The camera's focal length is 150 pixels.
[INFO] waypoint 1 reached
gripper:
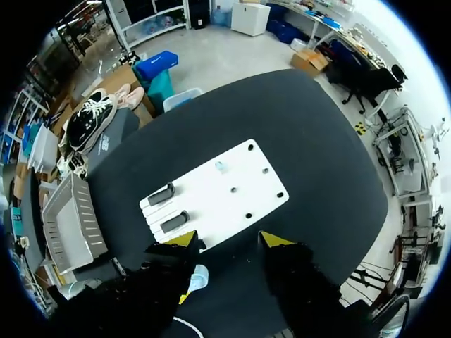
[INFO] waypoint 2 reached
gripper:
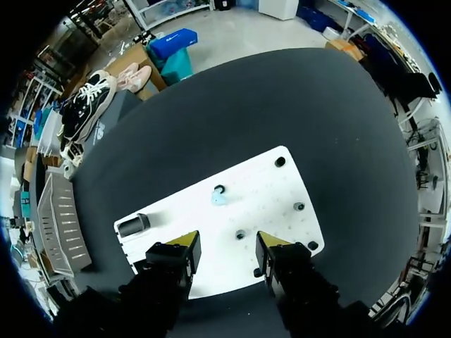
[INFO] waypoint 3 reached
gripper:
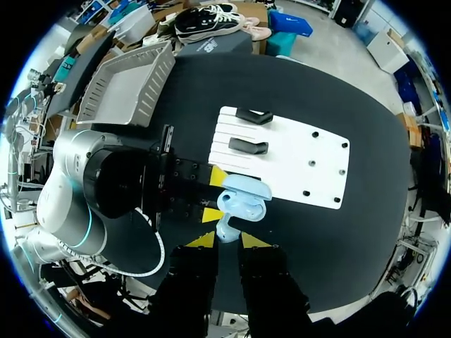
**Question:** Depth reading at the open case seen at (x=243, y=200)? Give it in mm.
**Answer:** 142 millimetres, roughly.

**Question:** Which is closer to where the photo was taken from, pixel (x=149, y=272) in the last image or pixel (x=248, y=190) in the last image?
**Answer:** Pixel (x=248, y=190) in the last image is nearer the lens.

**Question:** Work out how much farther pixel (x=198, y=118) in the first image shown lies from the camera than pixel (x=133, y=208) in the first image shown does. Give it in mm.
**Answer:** Looks like 51 millimetres.

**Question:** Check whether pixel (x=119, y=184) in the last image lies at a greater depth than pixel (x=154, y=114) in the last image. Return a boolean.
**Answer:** false

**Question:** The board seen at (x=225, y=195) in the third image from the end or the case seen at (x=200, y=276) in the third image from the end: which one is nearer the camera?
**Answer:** The case, I think.

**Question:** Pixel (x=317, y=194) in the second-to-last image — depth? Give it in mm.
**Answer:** Around 176 millimetres.

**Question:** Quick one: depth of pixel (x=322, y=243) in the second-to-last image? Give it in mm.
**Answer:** The camera is 162 millimetres from pixel (x=322, y=243) in the second-to-last image.

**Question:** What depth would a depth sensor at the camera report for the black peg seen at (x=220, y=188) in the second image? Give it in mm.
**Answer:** Depth: 170 millimetres.

